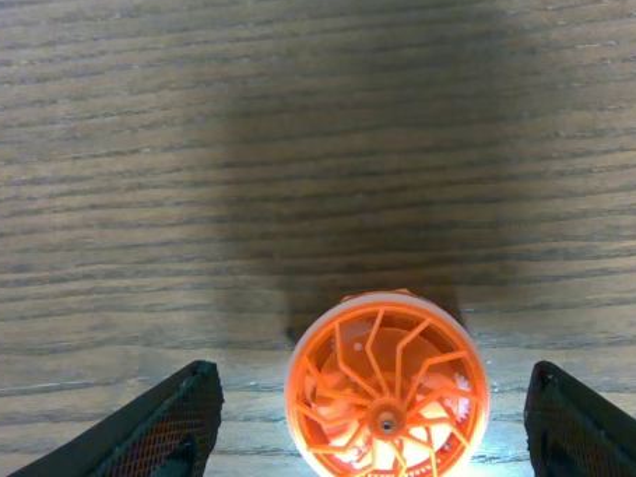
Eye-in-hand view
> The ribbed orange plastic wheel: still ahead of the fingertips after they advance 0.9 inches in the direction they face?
no
